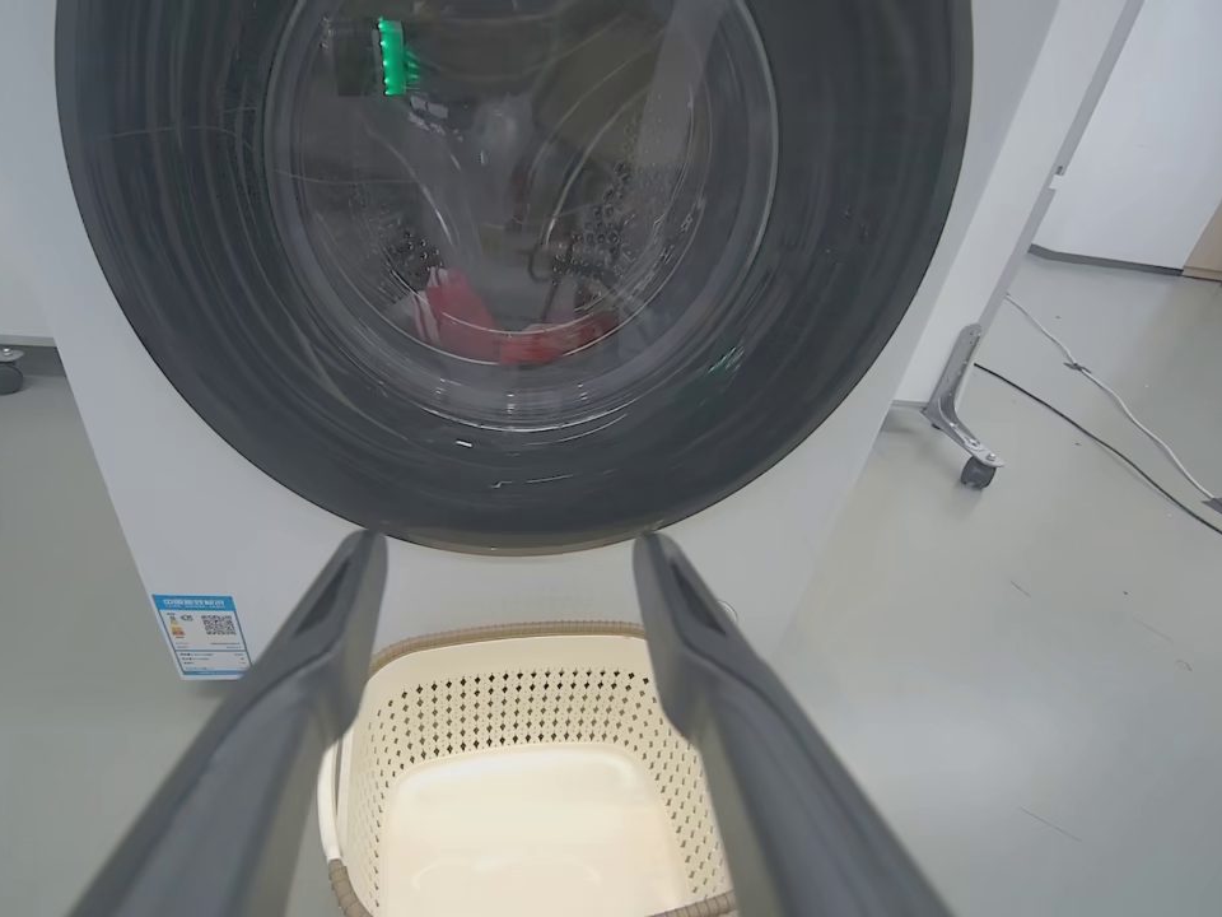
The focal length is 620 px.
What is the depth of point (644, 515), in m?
0.420
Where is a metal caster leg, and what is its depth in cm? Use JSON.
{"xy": [983, 466], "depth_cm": 98.7}
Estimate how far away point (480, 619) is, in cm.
53.1
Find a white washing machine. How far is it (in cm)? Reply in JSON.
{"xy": [479, 252], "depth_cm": 44.1}
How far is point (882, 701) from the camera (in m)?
0.630
